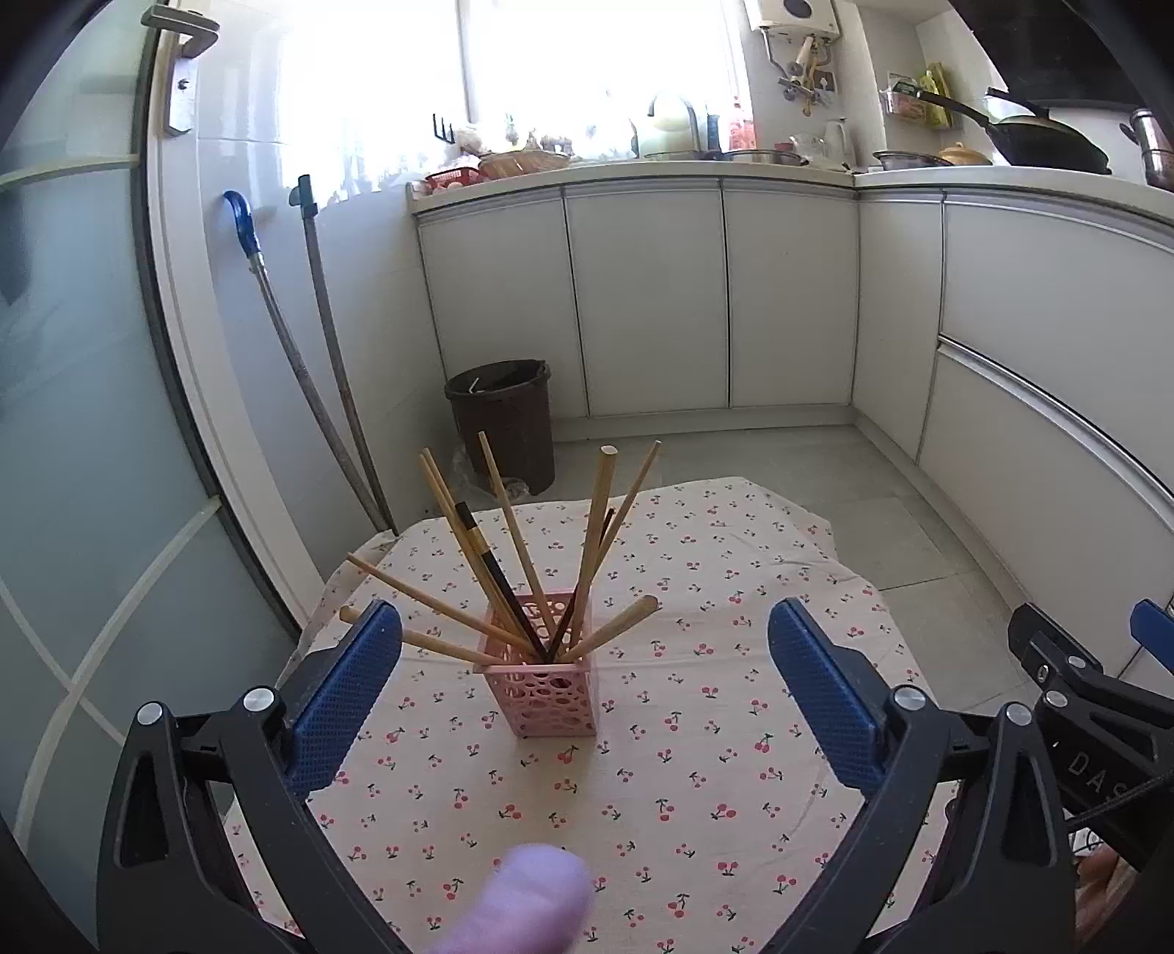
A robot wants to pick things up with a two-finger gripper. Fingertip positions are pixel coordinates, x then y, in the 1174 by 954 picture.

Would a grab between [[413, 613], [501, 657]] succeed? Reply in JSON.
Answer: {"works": false, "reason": "finger_hits_object"}

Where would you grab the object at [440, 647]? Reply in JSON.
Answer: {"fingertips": [[442, 556], [520, 488]]}

